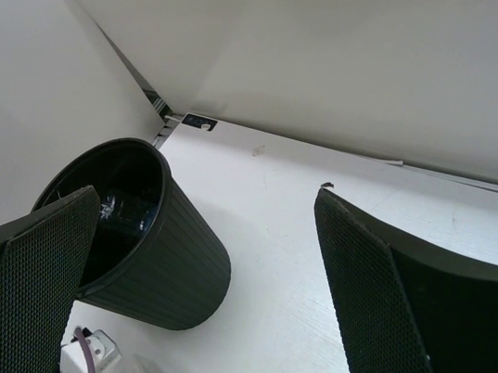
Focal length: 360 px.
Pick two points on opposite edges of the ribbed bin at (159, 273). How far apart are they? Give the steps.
Actual span ≈ 32.7 cm
Edge pixels: (75, 161), (188, 327)
Span in pixels = sqrt((188 - 75)^2 + (327 - 161)^2) = 201 px
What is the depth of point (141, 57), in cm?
83.8
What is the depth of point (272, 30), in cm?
54.1
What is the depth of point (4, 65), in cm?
69.3
